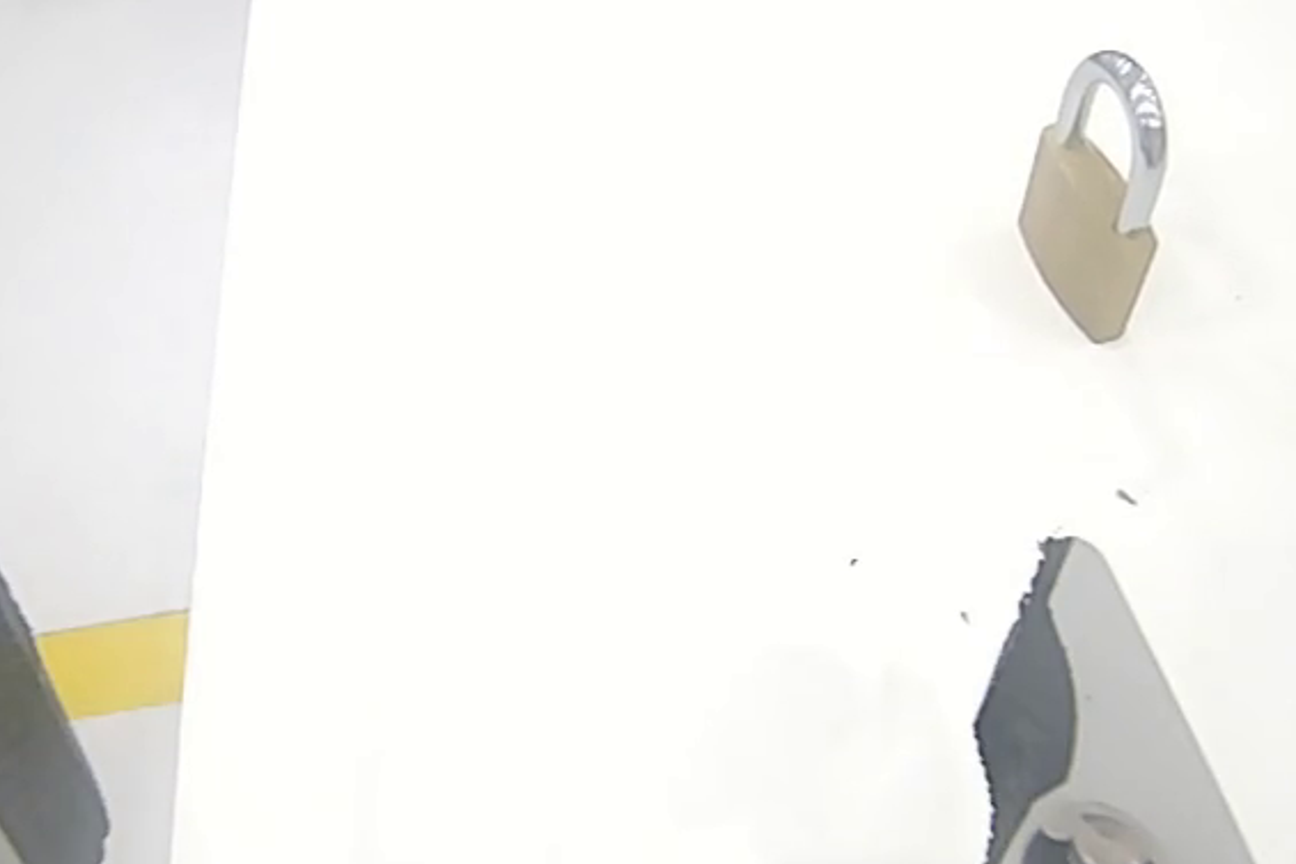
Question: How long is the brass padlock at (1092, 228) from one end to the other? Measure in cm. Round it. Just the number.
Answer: 6

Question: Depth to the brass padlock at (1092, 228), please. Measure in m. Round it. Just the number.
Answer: 0.26

